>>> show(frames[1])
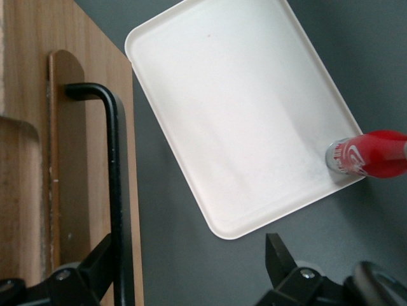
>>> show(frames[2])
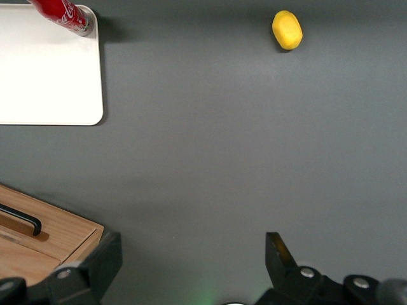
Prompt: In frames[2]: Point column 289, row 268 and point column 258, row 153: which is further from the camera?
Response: Point column 258, row 153 lies farther out.

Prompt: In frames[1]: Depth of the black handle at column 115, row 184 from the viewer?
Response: About 13.3 cm.

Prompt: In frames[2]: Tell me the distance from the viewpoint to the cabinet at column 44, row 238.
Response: About 52.7 cm.

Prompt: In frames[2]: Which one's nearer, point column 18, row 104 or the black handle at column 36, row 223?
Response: The black handle at column 36, row 223 is closest.

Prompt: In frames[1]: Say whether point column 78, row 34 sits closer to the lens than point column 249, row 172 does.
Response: yes

